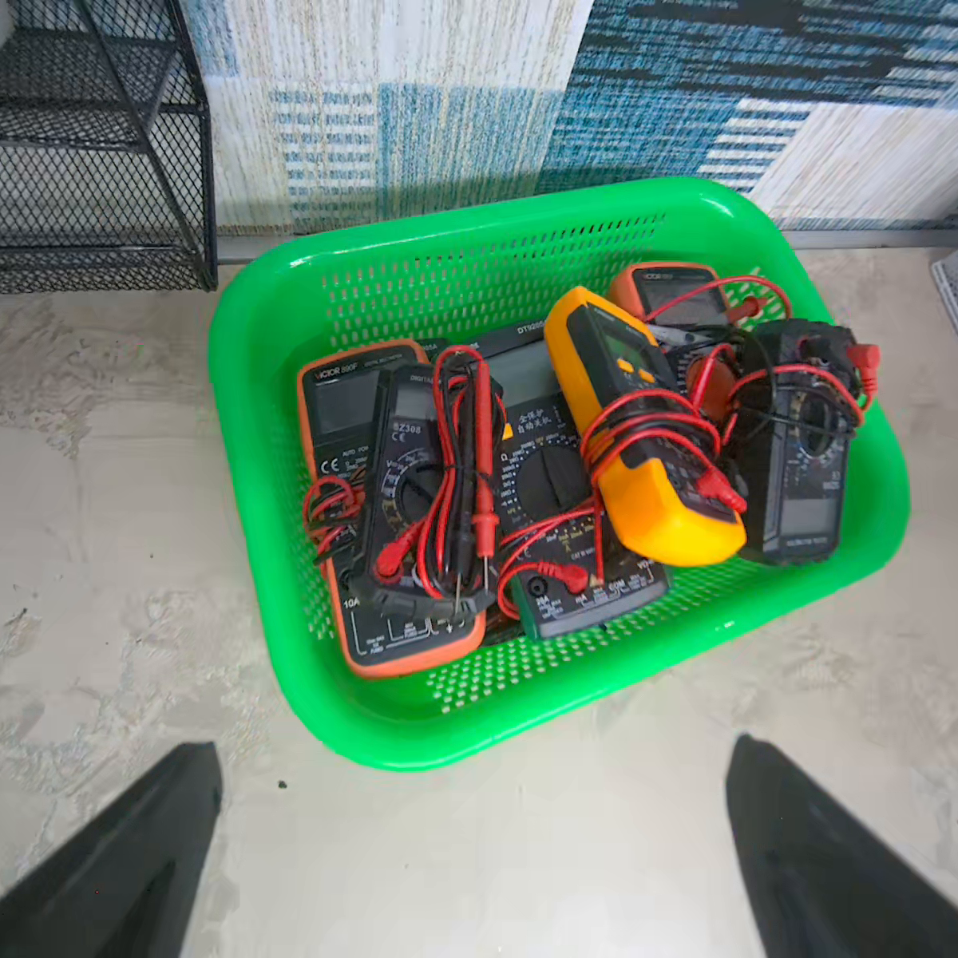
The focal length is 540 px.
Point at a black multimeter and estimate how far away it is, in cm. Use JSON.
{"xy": [540, 487], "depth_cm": 28.1}
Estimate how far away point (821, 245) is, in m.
0.523
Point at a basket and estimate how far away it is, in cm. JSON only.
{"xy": [456, 274], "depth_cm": 33.4}
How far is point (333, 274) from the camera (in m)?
0.299
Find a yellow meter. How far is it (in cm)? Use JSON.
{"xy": [674, 507], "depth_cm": 21.4}
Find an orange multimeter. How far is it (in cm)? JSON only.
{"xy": [392, 647], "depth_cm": 26.0}
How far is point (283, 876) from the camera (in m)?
0.286
